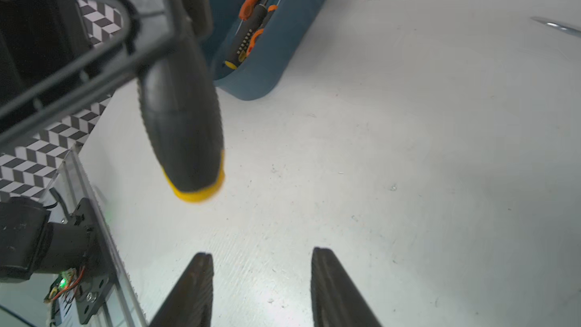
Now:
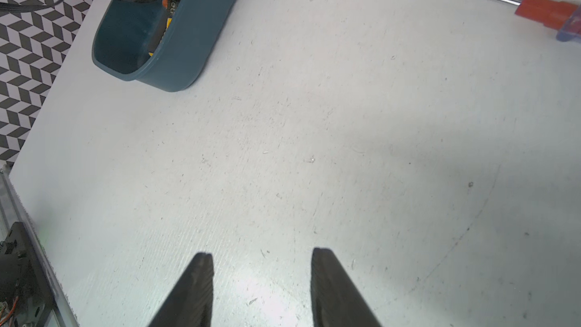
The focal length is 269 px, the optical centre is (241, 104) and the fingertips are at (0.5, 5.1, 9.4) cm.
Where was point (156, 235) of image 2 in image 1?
[221, 234]
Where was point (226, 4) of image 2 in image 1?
[305, 24]
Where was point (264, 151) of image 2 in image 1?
[339, 171]
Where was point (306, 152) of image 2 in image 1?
[387, 180]
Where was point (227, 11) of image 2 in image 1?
[304, 29]
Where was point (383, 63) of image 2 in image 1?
[480, 101]
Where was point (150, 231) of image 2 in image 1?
[215, 229]
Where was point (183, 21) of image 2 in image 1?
[267, 38]
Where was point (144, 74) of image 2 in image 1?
[222, 81]
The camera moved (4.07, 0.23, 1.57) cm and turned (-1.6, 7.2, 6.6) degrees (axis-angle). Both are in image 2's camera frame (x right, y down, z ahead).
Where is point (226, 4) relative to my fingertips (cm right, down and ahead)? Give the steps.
Match in image 1: (305, 24)
Lens distortion: small
Without the rotation = (305, 24) rotated by (1.6, -7.2, -6.6) degrees = (261, 13)
Disparity in x = 261 − 226 = 35 px
Pixels from centre = 261 − 241 = 20 px
Depth = (focal length × move right − pixels from centre × move ahead) ÷ disparity = (269 × 4.07 − 20 × 1.57) ÷ 35 = (1094.83 − 31.4) ÷ 35 = 1063.43 ÷ 35 = 30.4 cm
Right of the camera ≈ -1.6 cm
Down from the camera ≈ -10.6 cm
From the fingertips = (right, down, depth) − fingertips = (-1.6, -10.6, 30.4) − (0.5, 5.1, 9.4) = (-2.1, -15.7, 21.0) cm
Between the fingers? no
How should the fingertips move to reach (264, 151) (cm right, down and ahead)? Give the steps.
Match in image 1: (339, 171)
Lens distortion: small
Without the rotation = (339, 171) rotated by (1.6, -7.2, -6.6) degrees = (308, 151)
Disparity in x = 308 − 264 = 44 px
Pixels from centre = 308 − 241 = 67 px
Depth = (focal length × move right − pixels from centre × move ahead) ÷ disparity = (269 × 4.07 − 67 × 1.57) ÷ 44 = (1094.83 − 105.19) ÷ 44 = 989.64 ÷ 44 = 22.5 cm
Right of the camera ≈ 1.9 cm
Down from the camera ≈ 3.6 cm
From the fingertips = (right, down, depth) − fingertips = (1.9, 3.6, 22.5) − (0.5, 5.1, 9.4) = (1.4, -1.5, 13.1) cm
Between the fingers? no
